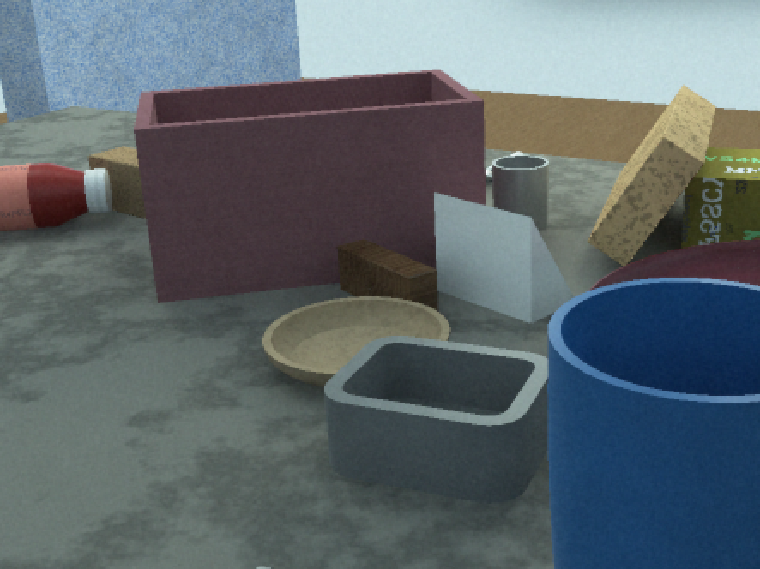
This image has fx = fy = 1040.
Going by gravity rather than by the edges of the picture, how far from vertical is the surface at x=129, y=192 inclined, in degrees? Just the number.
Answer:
0
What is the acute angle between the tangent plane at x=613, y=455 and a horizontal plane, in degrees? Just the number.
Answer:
89
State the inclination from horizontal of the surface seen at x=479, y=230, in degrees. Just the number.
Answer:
90
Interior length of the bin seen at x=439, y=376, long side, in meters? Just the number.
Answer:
0.07
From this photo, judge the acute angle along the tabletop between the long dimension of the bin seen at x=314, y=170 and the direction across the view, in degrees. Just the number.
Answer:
10
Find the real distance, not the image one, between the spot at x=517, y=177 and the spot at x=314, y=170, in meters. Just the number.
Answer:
0.14
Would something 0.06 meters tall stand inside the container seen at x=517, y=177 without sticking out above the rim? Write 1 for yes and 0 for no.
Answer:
0
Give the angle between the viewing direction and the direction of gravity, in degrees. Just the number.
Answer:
69
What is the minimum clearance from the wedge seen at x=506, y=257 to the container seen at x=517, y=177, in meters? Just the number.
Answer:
0.07
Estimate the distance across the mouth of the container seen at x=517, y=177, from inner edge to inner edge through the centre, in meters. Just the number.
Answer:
0.03
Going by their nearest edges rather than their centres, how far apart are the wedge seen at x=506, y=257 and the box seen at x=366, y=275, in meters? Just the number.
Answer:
0.02
